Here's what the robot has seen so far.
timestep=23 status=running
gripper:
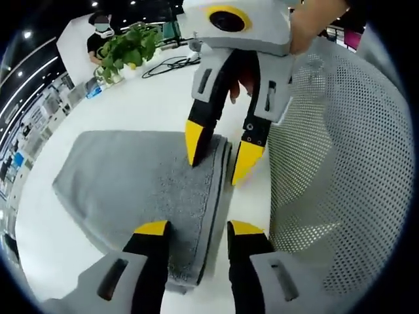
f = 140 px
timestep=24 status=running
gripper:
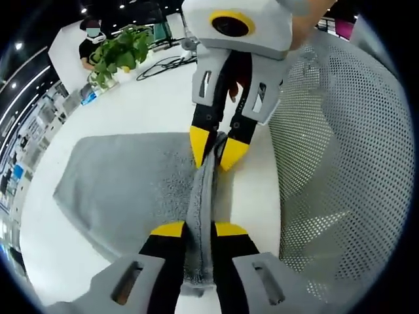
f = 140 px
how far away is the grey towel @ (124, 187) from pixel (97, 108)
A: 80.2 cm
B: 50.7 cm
B
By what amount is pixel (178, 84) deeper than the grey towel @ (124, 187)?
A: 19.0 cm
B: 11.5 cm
A
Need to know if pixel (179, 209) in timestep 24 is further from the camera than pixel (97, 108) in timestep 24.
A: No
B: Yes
A
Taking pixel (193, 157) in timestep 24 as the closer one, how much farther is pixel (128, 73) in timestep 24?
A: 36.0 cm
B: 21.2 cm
A
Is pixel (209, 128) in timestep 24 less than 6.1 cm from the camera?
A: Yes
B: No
B
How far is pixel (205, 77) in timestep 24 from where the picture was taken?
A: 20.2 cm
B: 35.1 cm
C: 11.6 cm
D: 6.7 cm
C
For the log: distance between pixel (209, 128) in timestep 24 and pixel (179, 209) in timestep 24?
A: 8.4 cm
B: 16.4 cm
A
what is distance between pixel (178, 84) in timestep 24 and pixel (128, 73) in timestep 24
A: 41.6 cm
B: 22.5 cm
A
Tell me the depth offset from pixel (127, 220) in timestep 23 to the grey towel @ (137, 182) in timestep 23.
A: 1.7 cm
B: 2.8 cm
B
